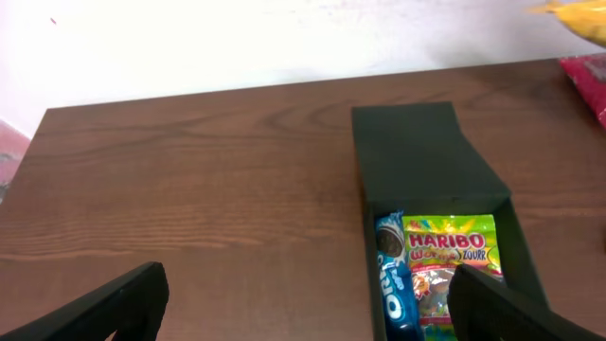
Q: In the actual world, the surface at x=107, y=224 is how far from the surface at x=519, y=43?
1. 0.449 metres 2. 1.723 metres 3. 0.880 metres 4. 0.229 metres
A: 3.
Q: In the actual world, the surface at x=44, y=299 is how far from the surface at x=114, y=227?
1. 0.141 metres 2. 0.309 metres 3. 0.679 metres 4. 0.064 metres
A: 1.
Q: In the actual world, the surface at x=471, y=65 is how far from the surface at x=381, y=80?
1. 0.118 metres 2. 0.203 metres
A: 2.
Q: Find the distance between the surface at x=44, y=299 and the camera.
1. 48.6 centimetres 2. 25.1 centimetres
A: 1.
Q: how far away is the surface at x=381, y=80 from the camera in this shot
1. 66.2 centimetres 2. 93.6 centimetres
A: 1.
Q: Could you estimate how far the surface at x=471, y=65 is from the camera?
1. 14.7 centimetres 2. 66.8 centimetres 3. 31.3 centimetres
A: 2.
